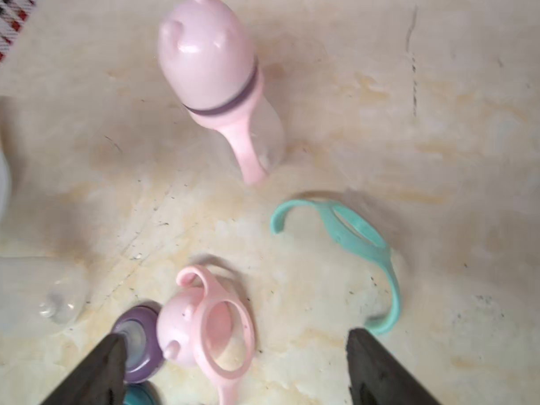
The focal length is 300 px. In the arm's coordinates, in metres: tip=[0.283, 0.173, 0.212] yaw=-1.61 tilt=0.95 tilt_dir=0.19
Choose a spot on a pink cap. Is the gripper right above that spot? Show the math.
Pink cap: at (207, 57)
Where the gripper would land: (303, 348)
Gap right in the picture ≈ -0.028 m
Gap up in the picture ≈ 0.161 m
Picture right, in the arm's axes = (cos(yaw), sin(yaw)) = (cos(-1.61), sin(-1.61)) = (-0.039, -0.999)
Picture up, in the arm's axes = (-sin(yaw), cos(yaw)) = (0.999, -0.039)
Move = gap right · picture right + gap up · picture up = -0.028 · (-0.039, -0.999) + 0.161 · (0.999, -0.039) = (0.162, 0.022) m
New position = tip + move = (0.283, 0.173) + (0.162, 0.022) = (0.445, 0.195) m
Length of the move = √(0.162² + 0.022²) = 0.163 m
Lined up (within 0.02 m)? 0.163 ≥ 0.02, so no
